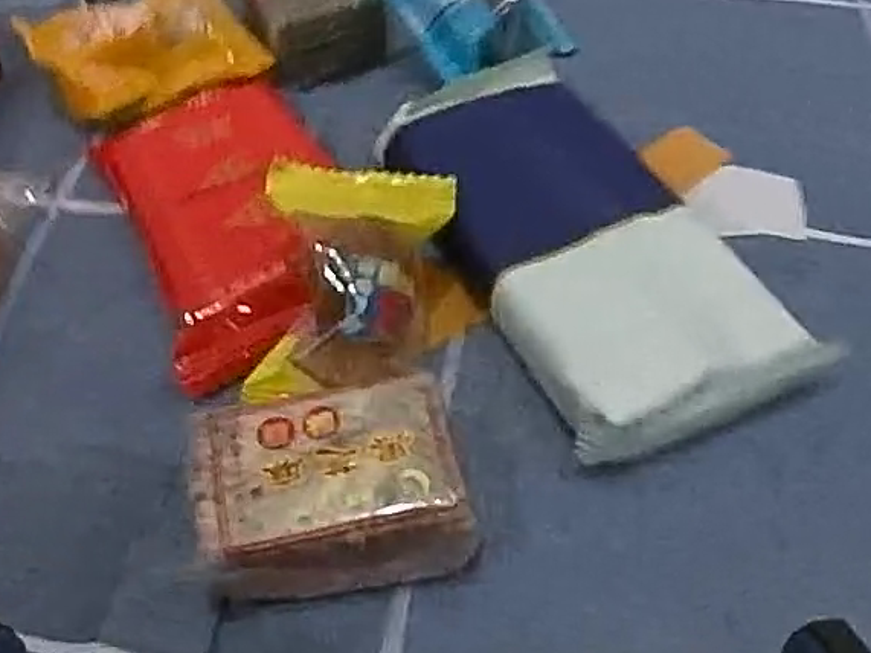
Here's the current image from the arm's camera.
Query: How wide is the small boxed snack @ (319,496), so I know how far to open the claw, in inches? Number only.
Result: 1.9
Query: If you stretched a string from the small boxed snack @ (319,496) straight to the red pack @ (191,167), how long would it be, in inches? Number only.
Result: 4.6
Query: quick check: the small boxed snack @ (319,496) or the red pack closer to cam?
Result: small boxed snack
